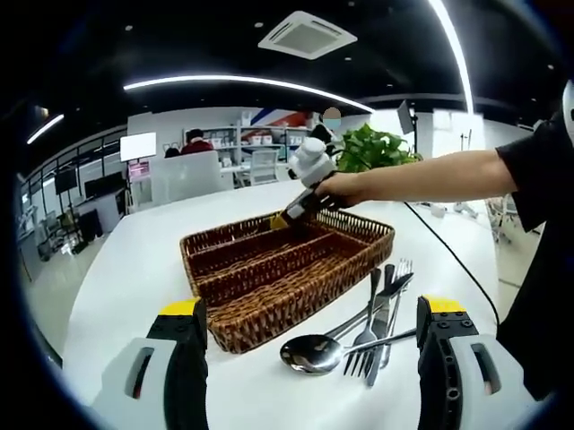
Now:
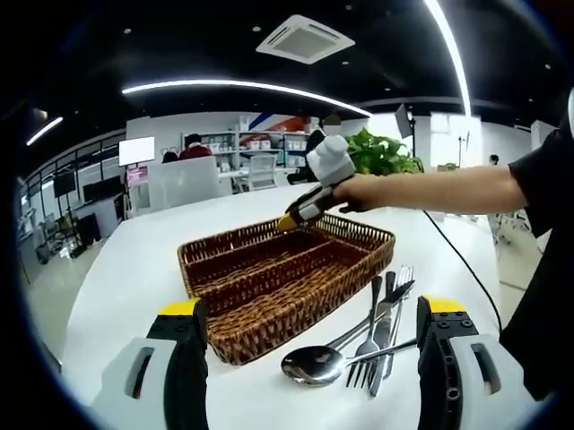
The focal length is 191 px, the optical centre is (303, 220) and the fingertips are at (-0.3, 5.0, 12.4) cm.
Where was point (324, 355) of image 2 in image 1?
[322, 343]
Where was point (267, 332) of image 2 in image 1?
[267, 321]
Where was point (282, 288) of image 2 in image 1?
[283, 278]
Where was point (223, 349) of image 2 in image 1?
[224, 337]
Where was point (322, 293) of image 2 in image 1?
[321, 283]
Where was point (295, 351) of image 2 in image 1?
[294, 339]
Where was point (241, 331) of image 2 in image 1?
[242, 319]
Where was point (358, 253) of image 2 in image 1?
[357, 245]
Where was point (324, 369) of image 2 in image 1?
[322, 357]
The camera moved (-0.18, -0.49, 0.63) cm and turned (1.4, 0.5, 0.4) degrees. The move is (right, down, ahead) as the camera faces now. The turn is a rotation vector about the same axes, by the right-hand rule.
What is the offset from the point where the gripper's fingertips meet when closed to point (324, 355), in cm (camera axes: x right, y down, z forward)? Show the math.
In image 1: (322, 343)
Lens distortion: too large to triangulate
Depth ≈ 14.8 cm
Right of the camera ≈ 1.9 cm
Down from the camera ≈ 12.9 cm
Offset = (right, down, depth) − fingertips = (1.9, 12.9, 14.8) − (-0.3, 5.0, 12.4) = (2.2, 7.9, 2.4) cm
Between the fingers? no
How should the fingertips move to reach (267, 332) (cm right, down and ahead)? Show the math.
In image 1: (267, 321)
Lens distortion: too large to triangulate
Depth ≈ 16.1 cm
Right of the camera ≈ -3.5 cm
Down from the camera ≈ 11.0 cm
Offset = (right, down, depth) − fingertips = (-3.5, 11.0, 16.1) − (-0.3, 5.0, 12.4) = (-3.2, 6.0, 3.7) cm
Between the fingers? no
